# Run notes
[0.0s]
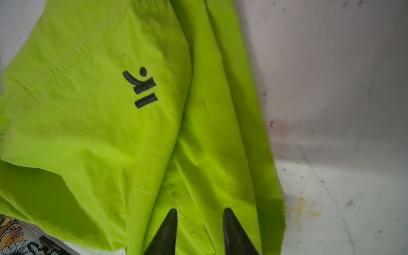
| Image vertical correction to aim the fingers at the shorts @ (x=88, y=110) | up |
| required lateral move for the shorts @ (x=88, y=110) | left |
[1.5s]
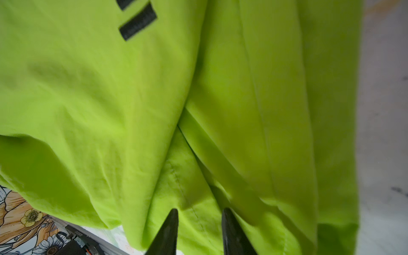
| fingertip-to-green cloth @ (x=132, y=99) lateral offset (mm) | left by 39 |
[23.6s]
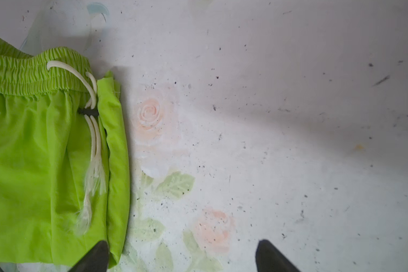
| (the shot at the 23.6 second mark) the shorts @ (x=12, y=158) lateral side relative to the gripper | left |
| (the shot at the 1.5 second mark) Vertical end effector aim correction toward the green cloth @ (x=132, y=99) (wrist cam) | up |
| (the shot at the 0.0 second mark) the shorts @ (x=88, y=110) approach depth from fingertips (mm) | 73 |
